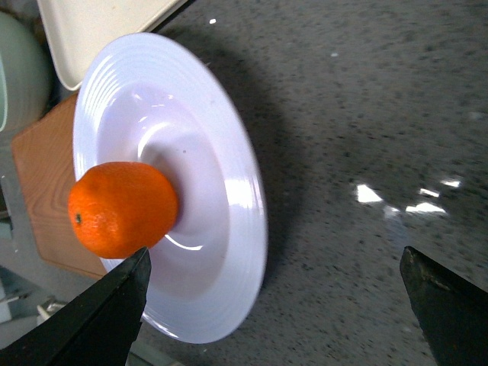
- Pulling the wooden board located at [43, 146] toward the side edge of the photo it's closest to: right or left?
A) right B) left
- B
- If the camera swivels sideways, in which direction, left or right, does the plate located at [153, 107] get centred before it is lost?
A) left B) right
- A
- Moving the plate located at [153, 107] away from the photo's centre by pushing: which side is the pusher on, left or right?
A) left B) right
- B
